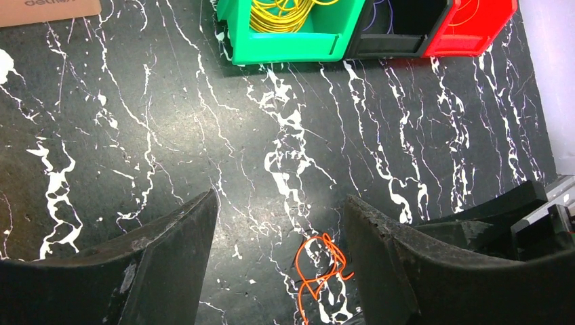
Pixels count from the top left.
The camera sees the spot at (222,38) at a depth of 11.5 inches.
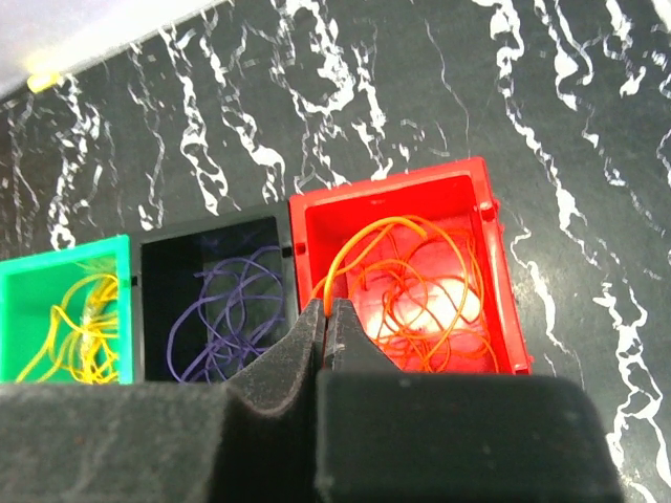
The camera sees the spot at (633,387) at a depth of 11.1 inches.
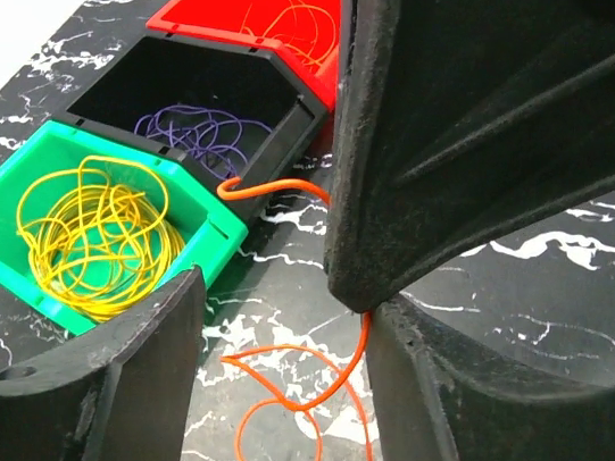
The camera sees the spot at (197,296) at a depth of 5.4 inches.
